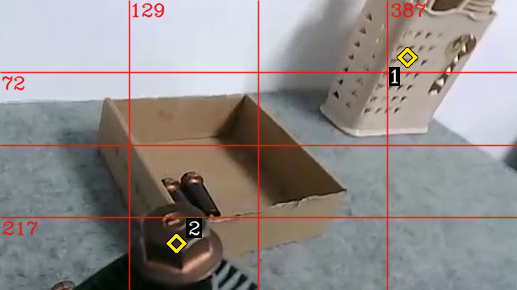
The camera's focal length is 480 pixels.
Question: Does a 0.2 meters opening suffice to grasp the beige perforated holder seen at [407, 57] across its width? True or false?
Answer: True.

